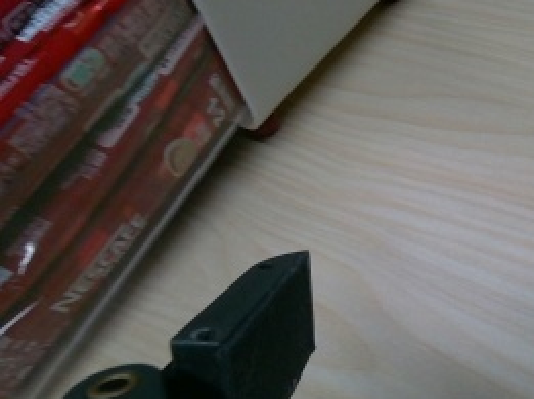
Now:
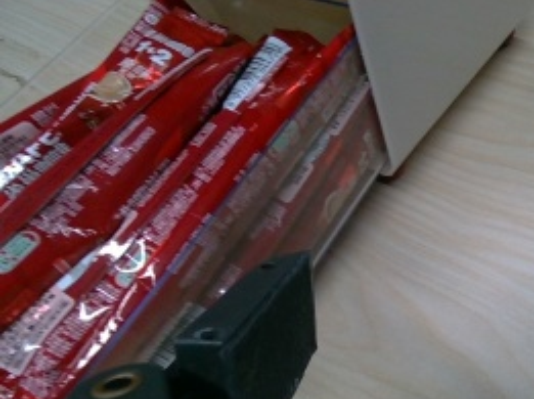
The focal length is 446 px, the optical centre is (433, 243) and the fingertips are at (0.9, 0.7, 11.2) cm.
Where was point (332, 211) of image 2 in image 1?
[179, 164]
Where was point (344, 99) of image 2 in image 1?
[173, 34]
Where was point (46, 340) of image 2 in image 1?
out of view
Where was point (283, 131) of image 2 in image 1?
[79, 60]
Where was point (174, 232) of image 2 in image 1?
out of view
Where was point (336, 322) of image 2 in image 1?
[195, 285]
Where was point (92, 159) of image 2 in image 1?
out of view
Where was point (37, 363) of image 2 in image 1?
out of view
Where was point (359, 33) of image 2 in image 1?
out of view
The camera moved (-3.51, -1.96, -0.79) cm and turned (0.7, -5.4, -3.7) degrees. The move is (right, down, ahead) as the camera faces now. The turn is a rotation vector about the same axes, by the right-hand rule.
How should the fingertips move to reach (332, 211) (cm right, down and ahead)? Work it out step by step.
In image 1: (179, 164)
Lens distortion: small
With the camera's turn undone = (179, 164) rotated by (-0.7, 5.4, 3.7) degrees = (238, 159)
Parallax in x = 238 - 332 = -94 px
Pixels from centre = 238 - 433 = -195 px
Depth = (focal length × move right - pixels from centre × move ahead) / parallax = (446 × (-3.51) - (-195) × (-0.79)) / (-94) = (-1565.46 - 154.05) / (-94) = -1719.51 / (-94) = 18.3 cm
Right of the camera = (x - centre x) × depth / focal length = (332 - 433) × 18.3 / 446 = -4.1 cm
Down from the camera = (y - centre y) × depth / focal length = (211 - 243) × 18.3 / 446 = -1.3 cm
Offset = (right, down, depth) - fingertips = (-4.1, -1.3, 18.3) - (0.9, 0.7, 11.2) = (-5.0, -2.0, 7.1) cm
Between the fingers? no
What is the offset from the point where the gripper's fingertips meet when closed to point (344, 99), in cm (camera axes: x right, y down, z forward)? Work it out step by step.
In image 1: (173, 34)
Lens distortion: small
With the camera's turn undone = (173, 34) rotated by (-0.7, 5.4, 3.7) degrees = (241, 36)
Parallax in x = 241 - 344 = -103 px
Pixels from centre = 241 - 433 = -192 px
Depth = (focal length × move right - pixels from centre × move ahead) / parallax = (446 × (-3.51) - (-192) × (-0.79)) / (-103) = (-1565.46 - 151.68) / (-103) = -1717.14 / (-103) = 16.7 cm
Right of the camera = (x - centre x) × depth / focal length = (344 - 433) × 16.7 / 446 = -3.3 cm
Down from the camera = (y - centre y) × depth / focal length = (99 - 243) × 16.7 / 446 = -5.4 cm
Offset = (right, down, depth) - fingertips = (-3.3, -5.4, 16.7) - (0.9, 0.7, 11.2) = (-4.2, -6.1, 5.5) cm
Between the fingers? no
